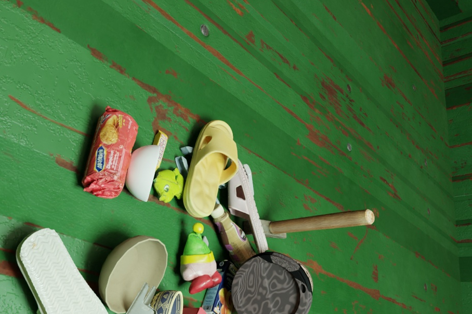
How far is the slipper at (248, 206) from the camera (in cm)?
115.0
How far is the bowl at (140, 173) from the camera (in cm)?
93.8
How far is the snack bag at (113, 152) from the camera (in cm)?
89.9
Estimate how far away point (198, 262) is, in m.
0.978
